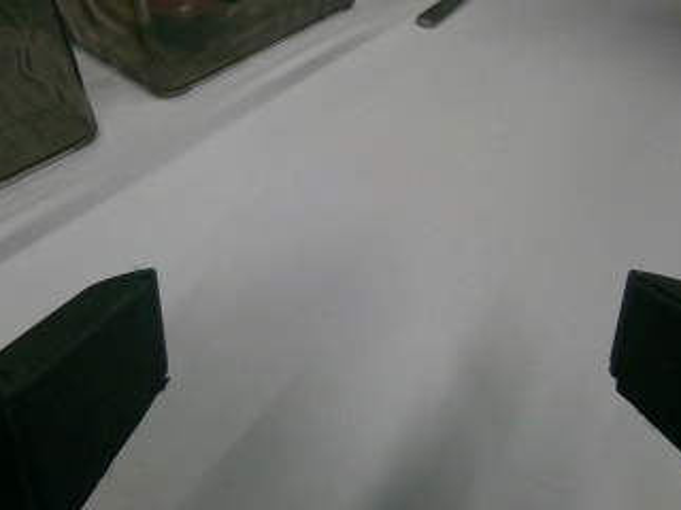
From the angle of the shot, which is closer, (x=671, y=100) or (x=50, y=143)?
(x=50, y=143)

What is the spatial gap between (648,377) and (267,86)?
20.1 cm

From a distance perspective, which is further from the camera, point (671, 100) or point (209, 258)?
point (671, 100)

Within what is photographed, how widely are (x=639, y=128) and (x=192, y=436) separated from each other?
9.83 inches

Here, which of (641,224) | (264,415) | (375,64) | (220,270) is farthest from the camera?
(375,64)

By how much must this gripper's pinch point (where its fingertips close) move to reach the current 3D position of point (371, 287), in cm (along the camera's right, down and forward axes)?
(-0.1, 0.5, 4.4)

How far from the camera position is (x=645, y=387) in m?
0.075

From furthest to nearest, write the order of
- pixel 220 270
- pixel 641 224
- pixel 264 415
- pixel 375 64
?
pixel 375 64 → pixel 641 224 → pixel 220 270 → pixel 264 415

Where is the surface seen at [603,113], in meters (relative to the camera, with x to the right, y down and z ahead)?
(0.138, -0.074, 0.239)

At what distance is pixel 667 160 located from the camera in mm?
219

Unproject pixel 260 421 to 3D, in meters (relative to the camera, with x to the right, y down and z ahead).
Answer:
(-0.022, 0.045, 0.125)

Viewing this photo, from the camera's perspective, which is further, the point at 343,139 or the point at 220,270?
the point at 343,139

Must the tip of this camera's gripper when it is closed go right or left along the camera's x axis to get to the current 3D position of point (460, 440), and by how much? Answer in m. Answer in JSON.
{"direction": "right", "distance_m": 0.022}

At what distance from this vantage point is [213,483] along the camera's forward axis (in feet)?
0.377

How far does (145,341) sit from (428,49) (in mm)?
240

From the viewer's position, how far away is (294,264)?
159mm

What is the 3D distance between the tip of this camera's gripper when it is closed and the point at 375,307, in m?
0.041

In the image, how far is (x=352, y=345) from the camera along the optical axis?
14.2 cm

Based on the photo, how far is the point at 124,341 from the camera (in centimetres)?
7.6

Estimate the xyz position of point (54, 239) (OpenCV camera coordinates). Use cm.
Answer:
(-9.8, -0.5, 15.7)

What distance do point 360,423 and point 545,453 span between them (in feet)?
0.171

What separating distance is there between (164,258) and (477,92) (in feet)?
0.581

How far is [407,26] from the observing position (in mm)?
277

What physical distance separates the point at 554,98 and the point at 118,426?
25.2cm

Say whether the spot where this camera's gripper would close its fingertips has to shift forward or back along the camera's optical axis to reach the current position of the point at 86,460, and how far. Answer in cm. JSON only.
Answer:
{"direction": "back", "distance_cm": 4.4}

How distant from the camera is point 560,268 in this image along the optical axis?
169 millimetres

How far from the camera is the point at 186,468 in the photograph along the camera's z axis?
0.116 m
